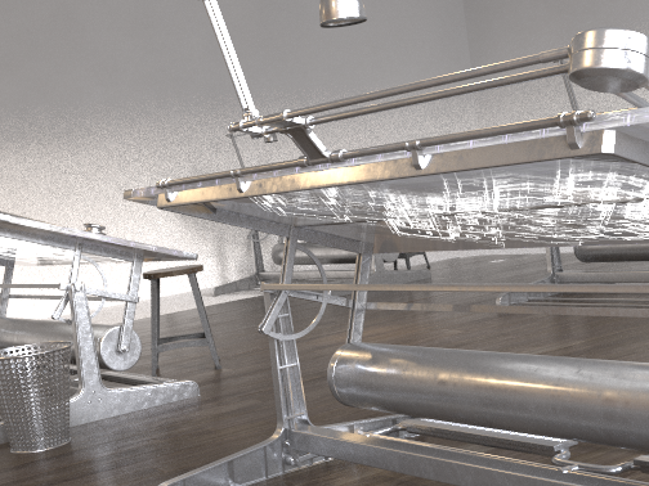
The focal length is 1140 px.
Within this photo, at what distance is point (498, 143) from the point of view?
204cm

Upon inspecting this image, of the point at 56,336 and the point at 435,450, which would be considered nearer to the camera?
the point at 435,450

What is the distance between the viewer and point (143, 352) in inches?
262

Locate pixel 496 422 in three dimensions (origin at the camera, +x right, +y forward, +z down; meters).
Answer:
(0.43, 2.88, 0.45)

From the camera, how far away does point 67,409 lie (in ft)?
14.2

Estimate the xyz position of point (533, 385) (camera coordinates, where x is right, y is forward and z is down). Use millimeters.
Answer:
(501, 2746, 341)

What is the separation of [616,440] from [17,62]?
8161 mm

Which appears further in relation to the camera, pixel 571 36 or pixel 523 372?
pixel 571 36

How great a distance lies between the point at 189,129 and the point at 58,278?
1.91 m

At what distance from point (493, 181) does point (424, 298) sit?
5.20 meters

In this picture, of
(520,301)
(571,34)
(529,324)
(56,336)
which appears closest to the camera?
(56,336)

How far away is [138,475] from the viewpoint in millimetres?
3669

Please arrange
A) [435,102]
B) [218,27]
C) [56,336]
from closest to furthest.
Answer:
1. [218,27]
2. [56,336]
3. [435,102]

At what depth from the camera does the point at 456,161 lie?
2132 mm

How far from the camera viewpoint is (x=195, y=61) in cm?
1076

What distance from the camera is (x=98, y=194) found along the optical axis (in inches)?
400

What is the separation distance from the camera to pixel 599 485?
2.46 meters

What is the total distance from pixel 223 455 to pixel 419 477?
0.83 metres

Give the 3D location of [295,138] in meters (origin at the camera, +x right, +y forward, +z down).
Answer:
(-0.06, 2.46, -0.23)

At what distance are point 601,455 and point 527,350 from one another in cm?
186

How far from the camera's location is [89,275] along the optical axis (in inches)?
397

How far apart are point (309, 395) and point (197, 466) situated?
105 centimetres

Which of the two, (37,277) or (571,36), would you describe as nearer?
(37,277)
